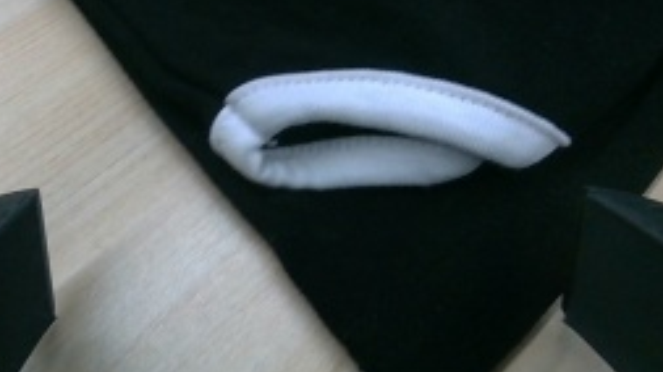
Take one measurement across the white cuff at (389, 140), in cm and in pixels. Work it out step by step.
Real span ≈ 2.0 cm
Opposite edges: (386, 72), (392, 184)
Span in pixels = √((392 - 386)² + (184 - 72)²) = 112 px
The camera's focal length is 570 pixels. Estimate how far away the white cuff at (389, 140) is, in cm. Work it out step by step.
Depth = focal length · real span / span in pixels = 570 · 2.0 / 112 = 10.2 cm
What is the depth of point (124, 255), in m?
0.113
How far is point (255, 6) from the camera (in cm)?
13.7
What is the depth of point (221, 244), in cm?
11.4
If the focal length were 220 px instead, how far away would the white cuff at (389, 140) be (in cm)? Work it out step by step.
Depth = focal length · real span / span in pixels = 220 · 2.0 / 112 = 3.9 cm
